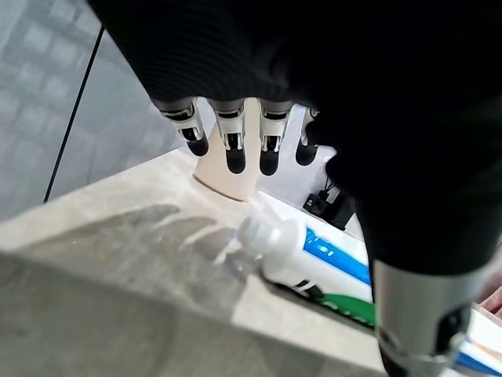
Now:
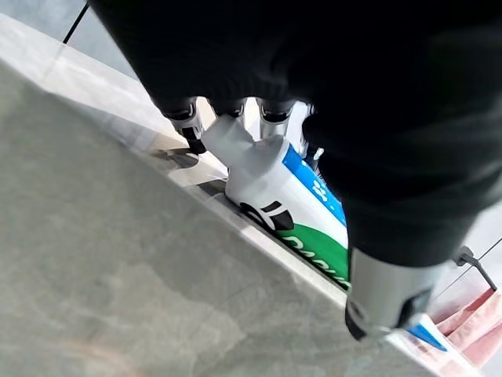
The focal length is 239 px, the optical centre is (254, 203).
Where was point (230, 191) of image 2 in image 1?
[266, 274]
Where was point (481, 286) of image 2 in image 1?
out of view
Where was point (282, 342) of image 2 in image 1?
out of view
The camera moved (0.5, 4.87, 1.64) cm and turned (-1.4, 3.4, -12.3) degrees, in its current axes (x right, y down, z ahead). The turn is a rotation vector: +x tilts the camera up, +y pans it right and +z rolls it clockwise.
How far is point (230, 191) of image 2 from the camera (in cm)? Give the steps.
In image 1: (266, 274)
Lens distortion: small
With the camera's turn undone = (266, 274) rotated by (1.4, -3.4, 12.3) degrees = (237, 267)
Parallax in y = 267 − 191 = 76 px
Pixels from centre = 267 − 203 = 64 px
Depth = (focal length × move down − pixels from centre × move ahead) ÷ parallax = (239 × 4.87 − 64 × 1.64) ÷ 76 = (1163.93 − 104.96) ÷ 76 = 1058.97 ÷ 76 = 13.9 cm
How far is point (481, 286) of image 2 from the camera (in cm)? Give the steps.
In image 1: out of view, so can't triangulate
Depth ≈ 78.2 cm
